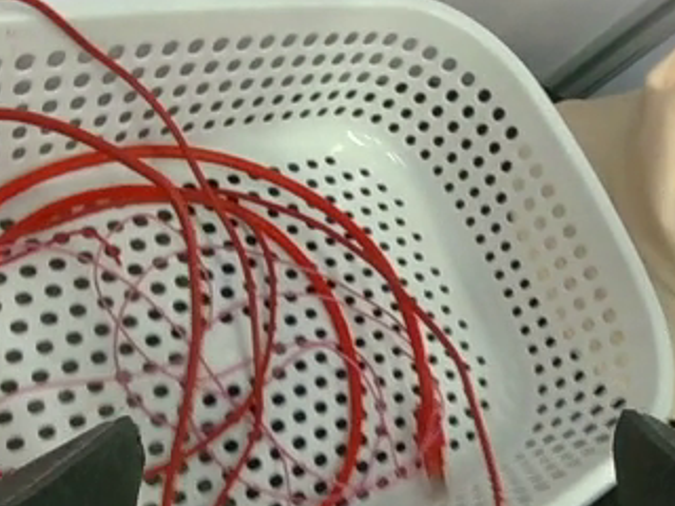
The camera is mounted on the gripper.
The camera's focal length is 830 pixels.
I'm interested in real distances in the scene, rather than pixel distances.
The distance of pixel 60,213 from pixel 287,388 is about 12.0 cm.
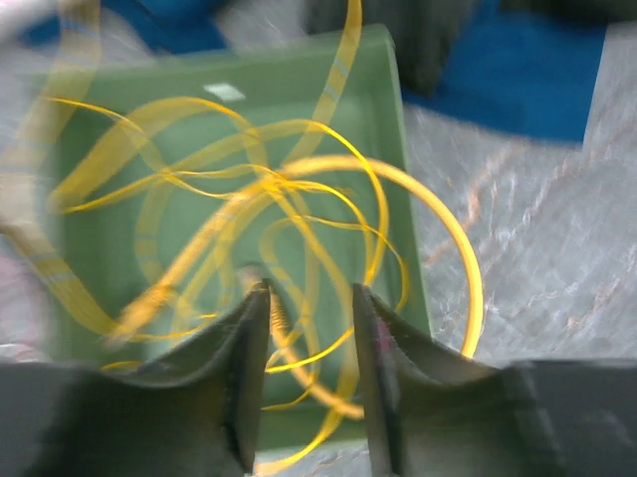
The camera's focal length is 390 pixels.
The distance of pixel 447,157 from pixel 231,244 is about 15.2 cm.
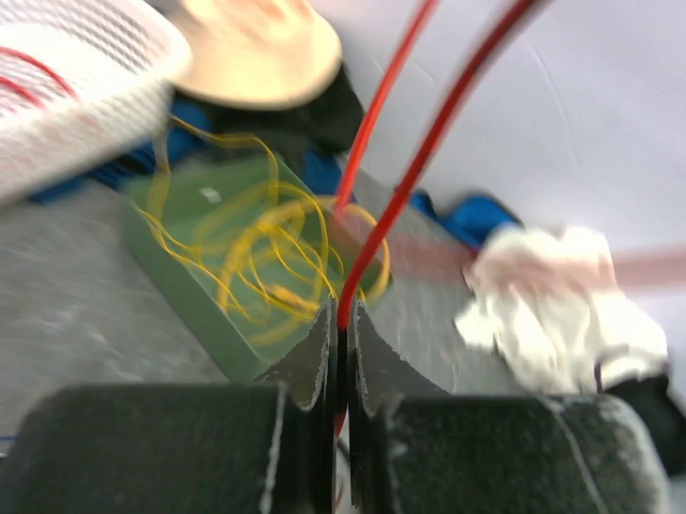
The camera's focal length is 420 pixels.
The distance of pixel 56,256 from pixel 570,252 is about 63.8 cm.
